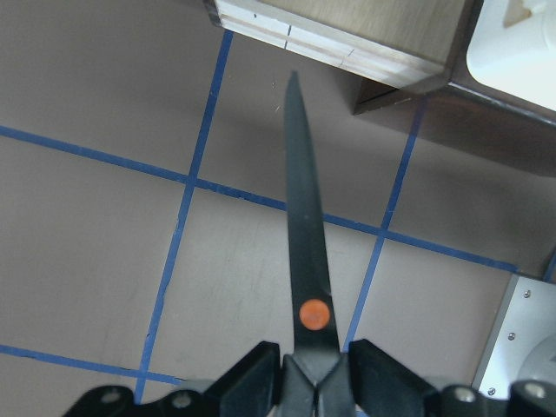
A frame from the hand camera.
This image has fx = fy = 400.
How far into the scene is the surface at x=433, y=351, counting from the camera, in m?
roughly 0.534 meters
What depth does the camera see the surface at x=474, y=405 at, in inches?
roughly 4.0 inches
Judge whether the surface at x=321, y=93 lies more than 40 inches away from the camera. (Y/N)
N
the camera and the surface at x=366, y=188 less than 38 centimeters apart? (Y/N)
N
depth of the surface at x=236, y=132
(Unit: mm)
roughly 457 millimeters
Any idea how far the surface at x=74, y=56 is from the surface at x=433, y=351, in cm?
roughly 55.9 centimeters
